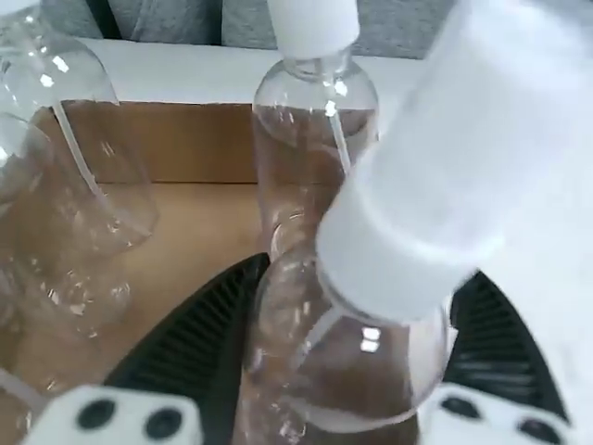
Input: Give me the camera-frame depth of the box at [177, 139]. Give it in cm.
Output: 21.4cm
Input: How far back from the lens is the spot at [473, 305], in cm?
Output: 10.4cm
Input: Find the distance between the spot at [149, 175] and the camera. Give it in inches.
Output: 9.3in
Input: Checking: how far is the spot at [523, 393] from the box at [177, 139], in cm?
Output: 18.8cm
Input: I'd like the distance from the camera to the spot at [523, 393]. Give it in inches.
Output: 3.1in
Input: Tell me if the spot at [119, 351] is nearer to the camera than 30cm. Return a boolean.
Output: true
